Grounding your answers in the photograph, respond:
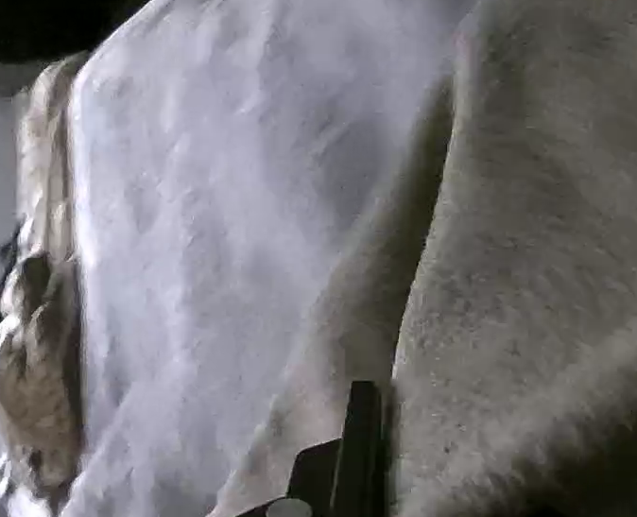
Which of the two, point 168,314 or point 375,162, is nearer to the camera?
point 375,162

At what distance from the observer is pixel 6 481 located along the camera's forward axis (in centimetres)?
130.1

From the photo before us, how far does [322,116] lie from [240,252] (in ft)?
0.252

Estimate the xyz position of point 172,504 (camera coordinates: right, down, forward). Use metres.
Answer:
(-0.102, 0.164, 0.363)

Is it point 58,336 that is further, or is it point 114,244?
point 58,336

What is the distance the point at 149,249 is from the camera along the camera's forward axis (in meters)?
0.347

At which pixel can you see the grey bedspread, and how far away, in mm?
(236, 195), 240 mm

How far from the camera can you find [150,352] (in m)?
0.366

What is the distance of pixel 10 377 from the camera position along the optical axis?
26.60 inches

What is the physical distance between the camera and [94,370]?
1.781 ft

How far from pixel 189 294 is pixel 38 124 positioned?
71.0 cm

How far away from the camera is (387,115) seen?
0.534ft

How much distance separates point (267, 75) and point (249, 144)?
0.029 m

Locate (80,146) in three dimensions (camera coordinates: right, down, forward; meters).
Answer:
(-0.236, -0.108, 0.535)

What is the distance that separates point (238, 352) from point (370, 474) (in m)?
0.168

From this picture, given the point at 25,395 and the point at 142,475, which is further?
the point at 25,395

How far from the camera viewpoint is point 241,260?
24.0 cm

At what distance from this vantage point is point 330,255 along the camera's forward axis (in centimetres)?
19.0
